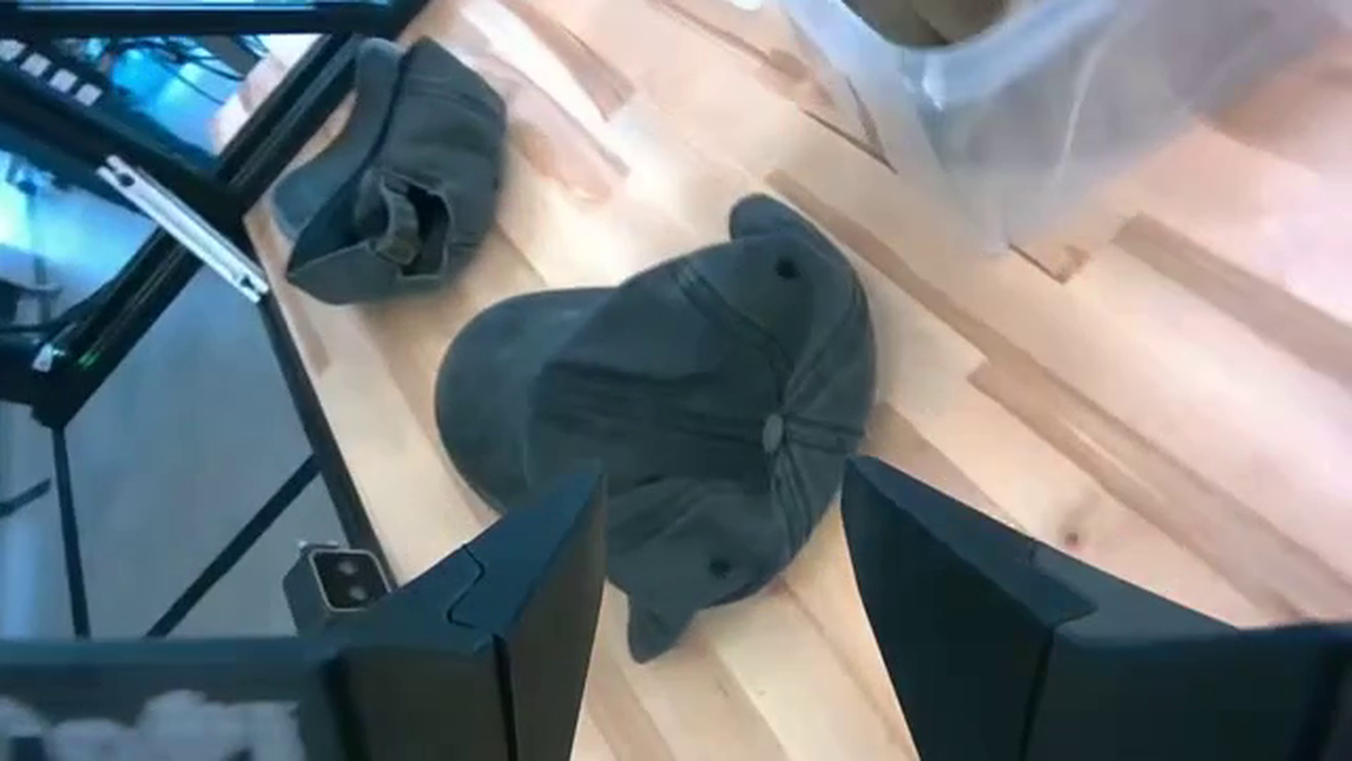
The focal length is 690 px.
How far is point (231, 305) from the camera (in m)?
0.604
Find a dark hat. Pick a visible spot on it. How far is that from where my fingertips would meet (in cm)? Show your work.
Where the fingertips would meet: at (740, 498), depth ~ 10.9 cm
Dark hat: at (391, 235), depth ~ 41.5 cm
Forward = object depth - fingertip depth = 41.5 - 10.9 = 30.6 cm
Right of the fingertips ~ -18.1 cm
Down from the fingertips ~ -10.6 cm
Total distance = sqrt(forward**2 + right**2 + down**2) = sqrt(30.6**2 + (-18.1)**2 + (-10.6)**2) = 37.1 cm
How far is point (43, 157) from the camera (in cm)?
53.2
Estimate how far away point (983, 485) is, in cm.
28.6
